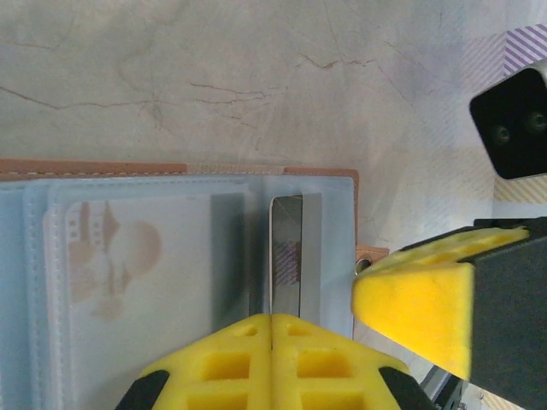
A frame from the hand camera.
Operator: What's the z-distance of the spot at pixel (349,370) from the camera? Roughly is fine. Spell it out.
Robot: Sixty-five millimetres.
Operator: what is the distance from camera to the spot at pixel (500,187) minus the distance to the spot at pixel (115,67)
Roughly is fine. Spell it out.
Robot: Four hundred fifty millimetres.
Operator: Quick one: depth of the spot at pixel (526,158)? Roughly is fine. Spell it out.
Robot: One hundred thirty-seven millimetres.
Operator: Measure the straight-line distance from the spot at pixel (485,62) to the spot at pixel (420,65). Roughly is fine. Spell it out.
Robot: Two hundred sixteen millimetres.
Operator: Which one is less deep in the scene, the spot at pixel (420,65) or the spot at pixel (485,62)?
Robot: The spot at pixel (420,65).
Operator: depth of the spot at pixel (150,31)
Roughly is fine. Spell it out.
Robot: Eighty-six millimetres.
